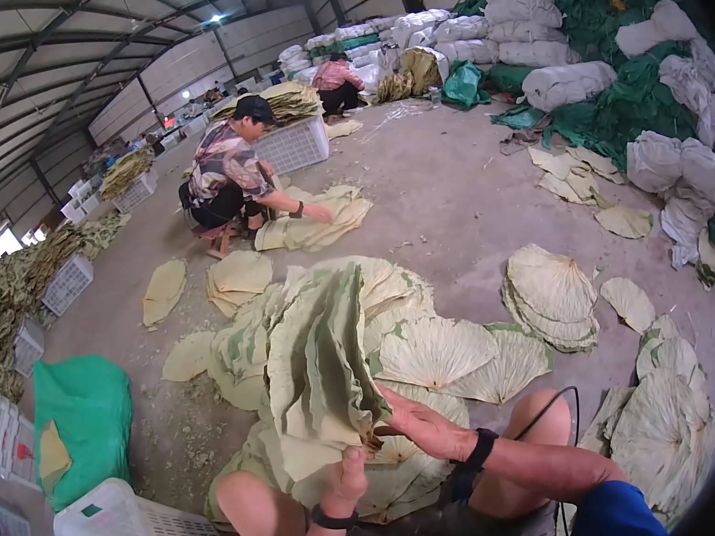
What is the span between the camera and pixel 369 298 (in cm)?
96.4

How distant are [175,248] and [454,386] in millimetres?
1998

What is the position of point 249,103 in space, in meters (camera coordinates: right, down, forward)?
(-0.500, -0.785, 1.141)

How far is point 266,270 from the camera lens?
1.388 meters

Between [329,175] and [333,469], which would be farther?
[329,175]

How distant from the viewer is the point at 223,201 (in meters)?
1.383

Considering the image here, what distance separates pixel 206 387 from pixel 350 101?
8.983 ft

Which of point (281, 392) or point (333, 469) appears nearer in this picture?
point (281, 392)

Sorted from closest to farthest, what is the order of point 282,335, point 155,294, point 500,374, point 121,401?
point 282,335
point 500,374
point 121,401
point 155,294

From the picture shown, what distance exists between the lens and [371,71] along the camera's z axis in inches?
126.93

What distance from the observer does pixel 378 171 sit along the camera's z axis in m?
1.687

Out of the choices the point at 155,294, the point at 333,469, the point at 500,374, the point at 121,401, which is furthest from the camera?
the point at 155,294

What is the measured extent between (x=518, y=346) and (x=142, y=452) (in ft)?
4.937

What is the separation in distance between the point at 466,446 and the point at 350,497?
0.501 ft

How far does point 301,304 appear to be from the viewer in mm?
274

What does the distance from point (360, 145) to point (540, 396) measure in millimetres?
2087

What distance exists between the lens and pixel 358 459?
265 millimetres

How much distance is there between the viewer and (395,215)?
1.391 meters

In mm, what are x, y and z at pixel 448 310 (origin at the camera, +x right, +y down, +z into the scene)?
(314, 146, 953)

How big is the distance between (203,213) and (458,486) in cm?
149.7

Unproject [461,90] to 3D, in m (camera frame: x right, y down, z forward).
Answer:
(0.961, -1.536, 2.061)

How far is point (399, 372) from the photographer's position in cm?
81.4

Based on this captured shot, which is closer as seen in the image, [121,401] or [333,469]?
[333,469]
